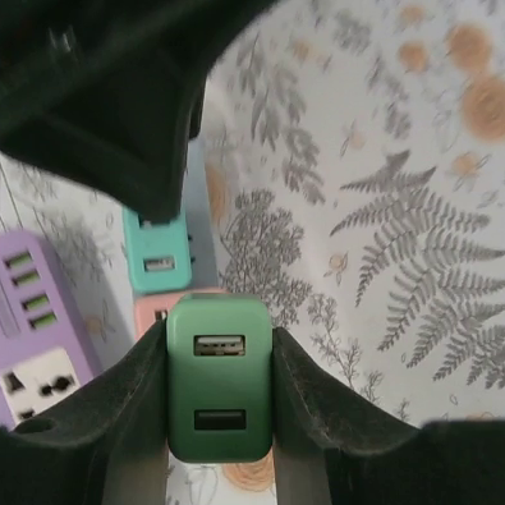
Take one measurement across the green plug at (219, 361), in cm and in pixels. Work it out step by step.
True size ≈ 4.0 cm
Endpoints: (219, 294), (219, 462)
Size in the image = 462 - 294 = 168 px
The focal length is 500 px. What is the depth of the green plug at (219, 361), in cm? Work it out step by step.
Distance from the camera = focal length × true size / size in the image = 500 × 4.0 / 168 = 11.9 cm
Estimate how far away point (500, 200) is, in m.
0.307
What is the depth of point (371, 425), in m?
0.078
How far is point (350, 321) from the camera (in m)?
0.290
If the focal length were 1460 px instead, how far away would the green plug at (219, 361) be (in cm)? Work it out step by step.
Distance from the camera = focal length × true size / size in the image = 1460 × 4.0 / 168 = 34.8 cm
